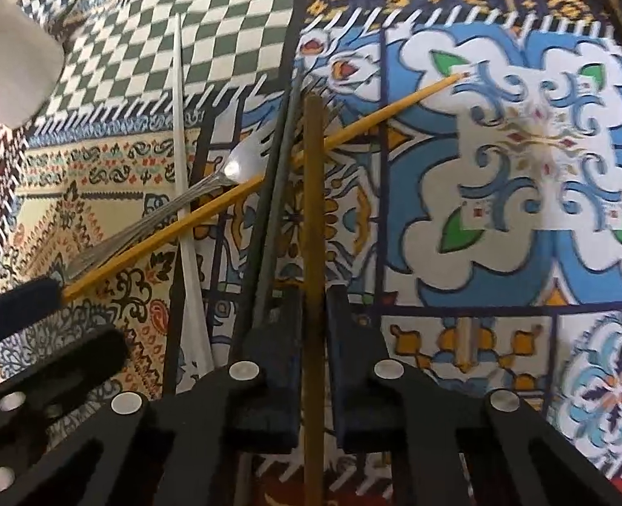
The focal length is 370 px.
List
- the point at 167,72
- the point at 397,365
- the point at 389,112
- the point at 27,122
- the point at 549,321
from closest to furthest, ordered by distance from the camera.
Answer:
1. the point at 397,365
2. the point at 549,321
3. the point at 389,112
4. the point at 167,72
5. the point at 27,122

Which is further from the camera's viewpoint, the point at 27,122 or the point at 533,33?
the point at 27,122

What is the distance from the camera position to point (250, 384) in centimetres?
7.7

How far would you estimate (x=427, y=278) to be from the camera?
0.132m

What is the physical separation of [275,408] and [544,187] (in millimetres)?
124

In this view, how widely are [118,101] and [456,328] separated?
0.704ft

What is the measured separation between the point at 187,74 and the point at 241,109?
0.048 metres

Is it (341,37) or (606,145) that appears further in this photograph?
(341,37)

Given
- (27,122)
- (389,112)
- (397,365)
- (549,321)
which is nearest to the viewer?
(397,365)

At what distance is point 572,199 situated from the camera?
12.0cm

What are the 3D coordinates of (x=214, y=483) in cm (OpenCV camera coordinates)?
(-1.6, 4.0, 5.4)

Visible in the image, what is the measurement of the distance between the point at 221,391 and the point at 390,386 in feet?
0.119

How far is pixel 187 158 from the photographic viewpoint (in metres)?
0.169

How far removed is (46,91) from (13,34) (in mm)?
56

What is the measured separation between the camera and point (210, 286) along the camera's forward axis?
0.154m

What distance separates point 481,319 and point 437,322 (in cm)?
1.6

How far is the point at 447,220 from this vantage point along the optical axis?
5.25 inches

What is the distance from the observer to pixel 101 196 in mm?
180

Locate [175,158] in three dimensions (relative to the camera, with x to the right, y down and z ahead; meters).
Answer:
(-0.064, -0.044, 0.165)

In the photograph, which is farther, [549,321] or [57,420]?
[549,321]

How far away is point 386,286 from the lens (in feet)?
0.444

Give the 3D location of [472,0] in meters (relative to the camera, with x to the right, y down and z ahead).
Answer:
(0.083, -0.124, 0.144)

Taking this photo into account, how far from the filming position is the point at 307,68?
0.158 m
